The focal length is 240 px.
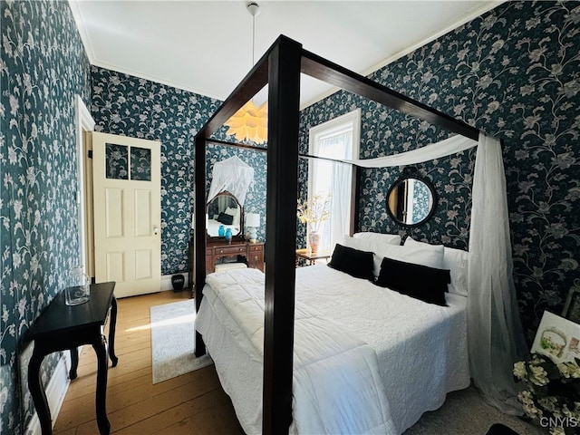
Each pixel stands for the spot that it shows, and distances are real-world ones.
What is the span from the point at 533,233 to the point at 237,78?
3672 millimetres

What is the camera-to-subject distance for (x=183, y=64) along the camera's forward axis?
122 inches

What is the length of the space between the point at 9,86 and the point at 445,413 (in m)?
3.08

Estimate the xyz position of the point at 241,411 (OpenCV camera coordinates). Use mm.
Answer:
(-258, 1035, 1285)

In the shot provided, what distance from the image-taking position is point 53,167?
1.73 metres

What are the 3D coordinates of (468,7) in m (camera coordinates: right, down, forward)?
(1.54, -1.81, 2.08)

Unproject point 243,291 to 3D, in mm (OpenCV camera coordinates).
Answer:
(-355, 561, 1835)

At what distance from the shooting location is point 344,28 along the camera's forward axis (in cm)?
234

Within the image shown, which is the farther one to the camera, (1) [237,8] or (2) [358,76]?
(1) [237,8]

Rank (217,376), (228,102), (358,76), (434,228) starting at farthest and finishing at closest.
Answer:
(434,228) → (217,376) → (228,102) → (358,76)

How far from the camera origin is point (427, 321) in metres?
1.58

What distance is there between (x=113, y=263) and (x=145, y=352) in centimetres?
163

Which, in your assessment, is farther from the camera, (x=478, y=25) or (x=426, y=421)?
(x=478, y=25)

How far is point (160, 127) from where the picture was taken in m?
3.64

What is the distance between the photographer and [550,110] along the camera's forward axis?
5.78ft

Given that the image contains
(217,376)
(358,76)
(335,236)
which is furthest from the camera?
(335,236)

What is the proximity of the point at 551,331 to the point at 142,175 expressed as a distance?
4473 millimetres

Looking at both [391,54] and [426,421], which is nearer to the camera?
[426,421]

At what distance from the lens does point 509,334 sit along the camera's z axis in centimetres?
179

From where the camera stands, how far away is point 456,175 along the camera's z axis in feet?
7.49

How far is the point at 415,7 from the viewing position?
2.09 meters

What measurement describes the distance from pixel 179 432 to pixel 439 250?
2296 millimetres

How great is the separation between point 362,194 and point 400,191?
548 mm
